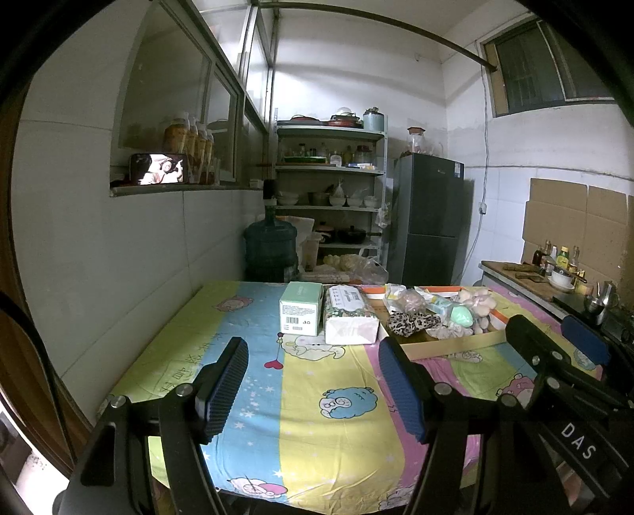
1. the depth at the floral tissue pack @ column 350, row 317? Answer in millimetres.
375 millimetres
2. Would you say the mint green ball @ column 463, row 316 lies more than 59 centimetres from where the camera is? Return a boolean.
false
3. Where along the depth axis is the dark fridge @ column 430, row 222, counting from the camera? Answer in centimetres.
197 centimetres
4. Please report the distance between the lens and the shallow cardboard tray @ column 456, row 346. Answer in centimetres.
35 centimetres
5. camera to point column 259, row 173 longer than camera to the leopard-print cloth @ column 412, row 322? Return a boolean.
true
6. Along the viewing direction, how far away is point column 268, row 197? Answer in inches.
44 inches
